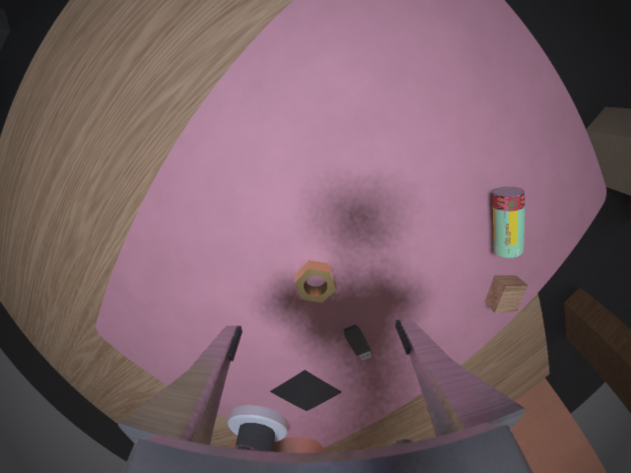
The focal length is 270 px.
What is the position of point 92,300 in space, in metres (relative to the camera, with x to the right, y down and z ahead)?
(-0.298, 0.085, 0.268)

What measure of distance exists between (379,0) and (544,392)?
2.515 feet

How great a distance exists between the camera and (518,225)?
0.645 ft

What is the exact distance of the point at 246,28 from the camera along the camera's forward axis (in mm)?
172

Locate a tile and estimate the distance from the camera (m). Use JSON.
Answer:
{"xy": [306, 390], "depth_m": 0.306}

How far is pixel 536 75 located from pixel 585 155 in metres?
0.123

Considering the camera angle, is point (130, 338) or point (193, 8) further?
point (130, 338)

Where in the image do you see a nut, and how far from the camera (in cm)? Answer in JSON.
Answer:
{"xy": [312, 290], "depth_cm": 24.6}

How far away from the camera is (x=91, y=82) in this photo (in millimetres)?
177

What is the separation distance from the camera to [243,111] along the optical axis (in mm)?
197

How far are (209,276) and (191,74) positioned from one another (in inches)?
7.42

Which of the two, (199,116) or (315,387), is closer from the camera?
(199,116)

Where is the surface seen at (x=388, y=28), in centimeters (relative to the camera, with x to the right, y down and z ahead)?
(6.0, -17.1, 17.1)

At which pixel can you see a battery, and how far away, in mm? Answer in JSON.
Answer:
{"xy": [508, 221], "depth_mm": 200}

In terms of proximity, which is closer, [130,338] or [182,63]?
[182,63]

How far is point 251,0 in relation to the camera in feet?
0.532

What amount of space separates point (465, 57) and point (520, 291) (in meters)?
0.242

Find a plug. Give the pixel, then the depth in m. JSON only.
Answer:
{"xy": [357, 342], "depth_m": 0.269}

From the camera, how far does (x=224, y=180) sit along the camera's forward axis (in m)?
0.217

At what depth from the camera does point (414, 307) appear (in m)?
0.264

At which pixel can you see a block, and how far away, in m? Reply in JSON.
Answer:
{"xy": [506, 294], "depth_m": 0.233}

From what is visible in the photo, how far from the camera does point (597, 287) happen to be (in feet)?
3.872
